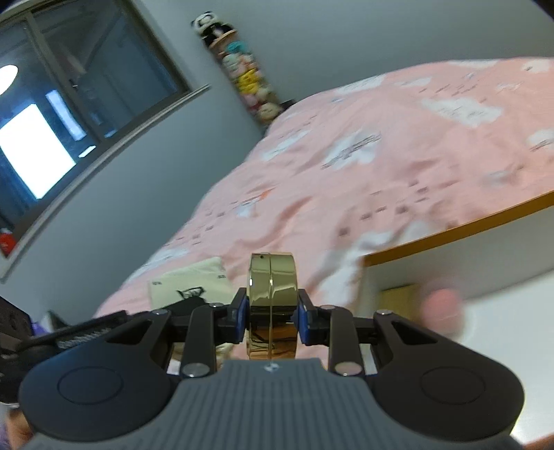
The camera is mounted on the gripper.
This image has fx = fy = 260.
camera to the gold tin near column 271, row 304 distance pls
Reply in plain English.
The range from the camera to the gold tin near column 271, row 304 is 12 centimetres.
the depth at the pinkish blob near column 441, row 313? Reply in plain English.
The pinkish blob near column 441, row 313 lies at roughly 23 centimetres from the camera.
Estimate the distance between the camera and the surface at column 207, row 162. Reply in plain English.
The surface at column 207, row 162 is at a depth of 173 centimetres.
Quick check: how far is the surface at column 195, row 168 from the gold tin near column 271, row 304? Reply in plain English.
The 3D distance between the surface at column 195, row 168 and the gold tin near column 271, row 304 comes to 168 centimetres.
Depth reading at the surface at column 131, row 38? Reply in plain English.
Seen from the camera, the surface at column 131, row 38 lies at a depth of 136 centimetres.
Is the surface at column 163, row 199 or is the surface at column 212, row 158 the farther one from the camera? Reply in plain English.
Of the surface at column 163, row 199 and the surface at column 212, row 158, the more remote from the camera is the surface at column 212, row 158.
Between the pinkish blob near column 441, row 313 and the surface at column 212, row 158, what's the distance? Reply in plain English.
Straight-line distance, the pinkish blob near column 441, row 313 to the surface at column 212, row 158: 177 centimetres.
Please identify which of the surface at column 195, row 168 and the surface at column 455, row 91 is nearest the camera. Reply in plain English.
Between the surface at column 195, row 168 and the surface at column 455, row 91, the lens is nearest to the surface at column 455, row 91.
